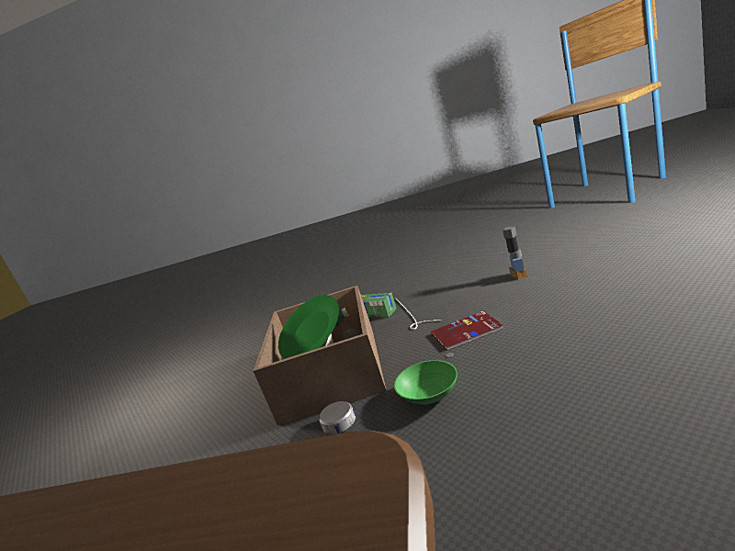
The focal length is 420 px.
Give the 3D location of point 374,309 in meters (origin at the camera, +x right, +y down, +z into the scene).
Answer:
(0.025, 0.127, 1.534)

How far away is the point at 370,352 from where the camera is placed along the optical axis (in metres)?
1.05

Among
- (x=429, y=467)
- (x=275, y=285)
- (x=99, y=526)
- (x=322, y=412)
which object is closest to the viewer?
(x=99, y=526)

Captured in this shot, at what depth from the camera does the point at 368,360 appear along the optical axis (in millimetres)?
1061

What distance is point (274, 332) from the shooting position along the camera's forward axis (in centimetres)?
130.3

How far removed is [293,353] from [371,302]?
16.81 inches

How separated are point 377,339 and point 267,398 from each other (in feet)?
1.44

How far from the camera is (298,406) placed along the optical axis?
1.08 m

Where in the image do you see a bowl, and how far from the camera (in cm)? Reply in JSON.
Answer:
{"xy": [426, 381], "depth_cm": 106.3}

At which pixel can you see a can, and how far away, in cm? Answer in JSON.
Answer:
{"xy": [337, 418], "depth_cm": 98.4}

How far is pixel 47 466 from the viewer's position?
125.3cm

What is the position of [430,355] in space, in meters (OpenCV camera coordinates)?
(0.179, 0.229, 1.186)

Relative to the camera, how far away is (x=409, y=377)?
1.07 m

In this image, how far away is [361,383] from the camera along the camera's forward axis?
1.08 meters

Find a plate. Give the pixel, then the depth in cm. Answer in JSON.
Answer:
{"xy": [309, 326], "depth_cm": 123.5}

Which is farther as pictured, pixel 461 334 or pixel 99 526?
pixel 461 334

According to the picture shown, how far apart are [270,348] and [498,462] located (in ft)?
2.29

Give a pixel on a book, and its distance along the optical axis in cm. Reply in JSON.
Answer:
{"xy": [466, 330], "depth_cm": 123.7}

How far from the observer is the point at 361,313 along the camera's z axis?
1.18m

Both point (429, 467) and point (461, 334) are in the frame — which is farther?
point (461, 334)

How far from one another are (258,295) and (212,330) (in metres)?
0.39
